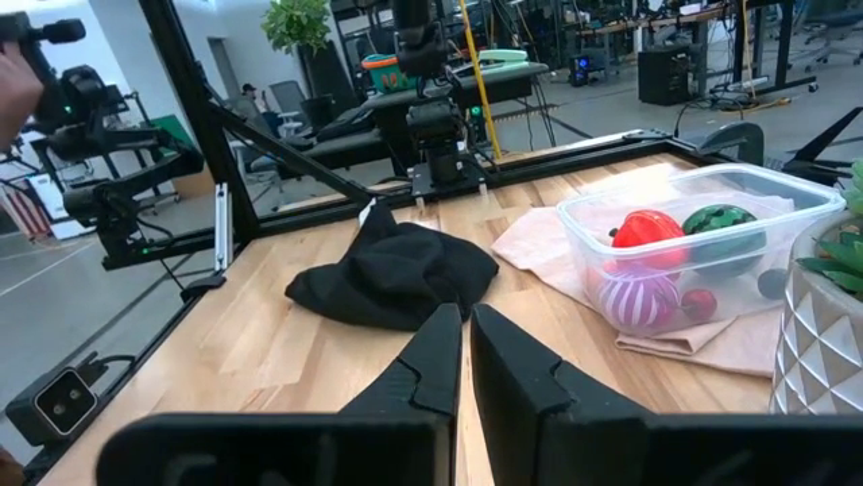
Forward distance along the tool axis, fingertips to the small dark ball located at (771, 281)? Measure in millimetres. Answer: Roughly 180 mm
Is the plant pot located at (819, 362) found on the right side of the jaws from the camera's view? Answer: Yes
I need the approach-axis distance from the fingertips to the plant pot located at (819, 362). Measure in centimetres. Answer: Roughly 4 cm
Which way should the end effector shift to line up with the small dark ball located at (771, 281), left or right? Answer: Right
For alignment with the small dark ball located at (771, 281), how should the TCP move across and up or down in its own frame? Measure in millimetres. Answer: 226 mm right, 72 mm down
